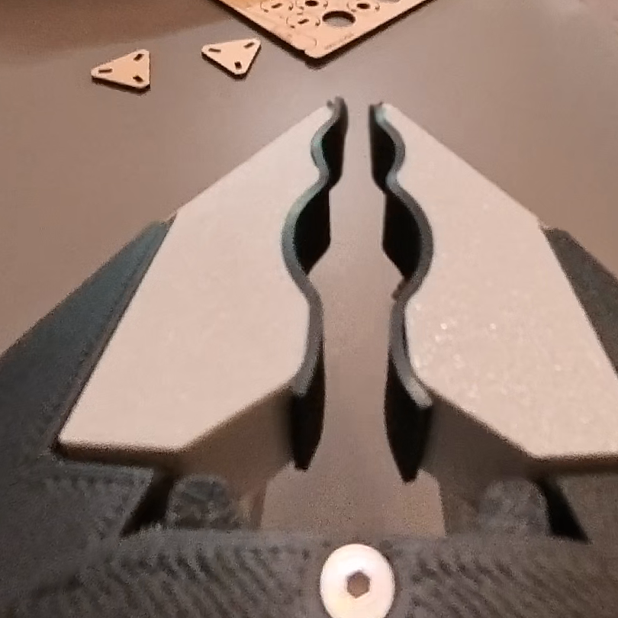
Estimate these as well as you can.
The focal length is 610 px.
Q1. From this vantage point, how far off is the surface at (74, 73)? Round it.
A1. 28 centimetres.

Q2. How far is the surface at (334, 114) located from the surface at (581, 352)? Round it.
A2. 7 centimetres.

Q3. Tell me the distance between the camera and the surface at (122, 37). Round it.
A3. 30 centimetres.

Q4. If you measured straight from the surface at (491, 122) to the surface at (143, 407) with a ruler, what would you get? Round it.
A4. 24 centimetres.

